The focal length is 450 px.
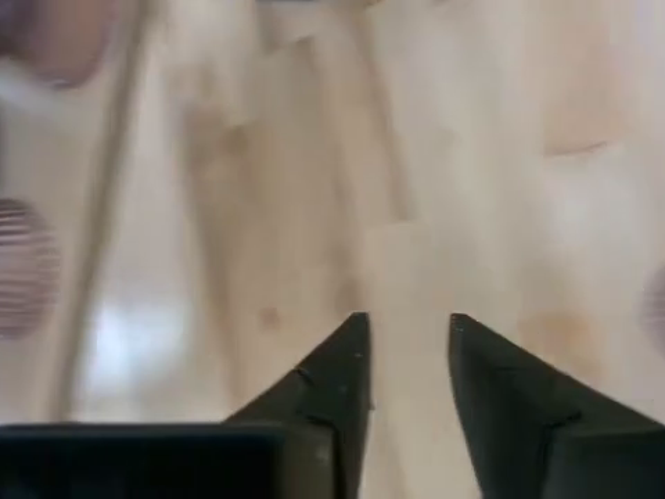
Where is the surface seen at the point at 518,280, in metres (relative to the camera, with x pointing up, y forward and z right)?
(-0.019, 0.267, 0.115)

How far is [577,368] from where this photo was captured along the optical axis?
0.25m

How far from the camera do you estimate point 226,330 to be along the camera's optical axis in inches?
14.11

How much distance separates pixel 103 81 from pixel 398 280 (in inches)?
7.82

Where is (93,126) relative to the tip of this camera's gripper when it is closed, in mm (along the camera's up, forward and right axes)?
(77, 108, -129)

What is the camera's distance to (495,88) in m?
0.28

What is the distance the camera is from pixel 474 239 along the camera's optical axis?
28.0 centimetres

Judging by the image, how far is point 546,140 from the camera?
0.866 ft

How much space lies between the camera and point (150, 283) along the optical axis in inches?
15.55

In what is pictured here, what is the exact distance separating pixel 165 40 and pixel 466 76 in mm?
263

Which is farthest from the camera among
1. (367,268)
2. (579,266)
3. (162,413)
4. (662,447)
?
(162,413)

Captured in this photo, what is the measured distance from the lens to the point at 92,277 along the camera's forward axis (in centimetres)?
22.1

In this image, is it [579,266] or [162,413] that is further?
[162,413]

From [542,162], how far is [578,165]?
0.067ft

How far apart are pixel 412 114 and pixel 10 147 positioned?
229mm

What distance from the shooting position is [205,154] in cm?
37.5

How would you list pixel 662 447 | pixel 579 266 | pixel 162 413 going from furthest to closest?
pixel 162 413 → pixel 579 266 → pixel 662 447

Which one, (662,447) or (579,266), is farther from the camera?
(579,266)

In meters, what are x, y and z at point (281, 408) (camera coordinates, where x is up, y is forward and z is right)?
(-0.022, 0.063, -0.007)

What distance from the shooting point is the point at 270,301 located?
0.34 m

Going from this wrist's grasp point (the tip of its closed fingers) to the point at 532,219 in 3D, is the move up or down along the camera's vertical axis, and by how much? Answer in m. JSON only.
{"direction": "up", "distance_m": 0.038}

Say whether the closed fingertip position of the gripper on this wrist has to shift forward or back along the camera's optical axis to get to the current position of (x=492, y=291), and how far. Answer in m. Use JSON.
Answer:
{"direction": "forward", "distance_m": 0.166}

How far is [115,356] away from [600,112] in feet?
1.38

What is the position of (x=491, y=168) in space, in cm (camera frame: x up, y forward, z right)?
(5.1, 27.8, 10.1)

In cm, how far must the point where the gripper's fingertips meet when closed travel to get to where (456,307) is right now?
18.6

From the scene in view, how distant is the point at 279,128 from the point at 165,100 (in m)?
0.12
